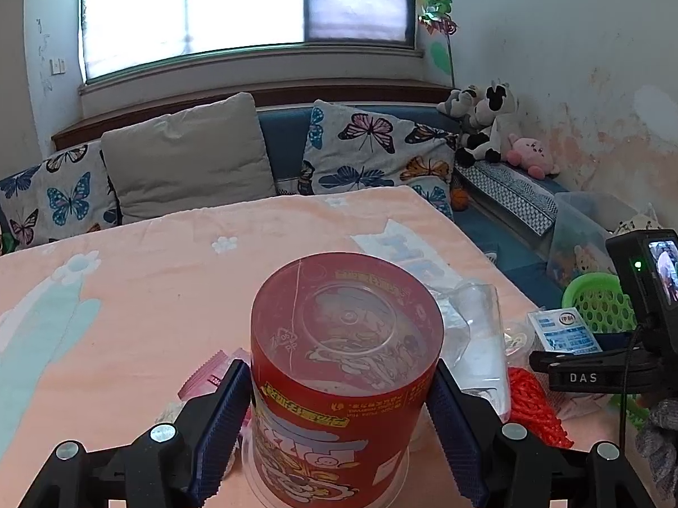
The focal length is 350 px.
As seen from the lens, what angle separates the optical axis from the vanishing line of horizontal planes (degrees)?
~32 degrees
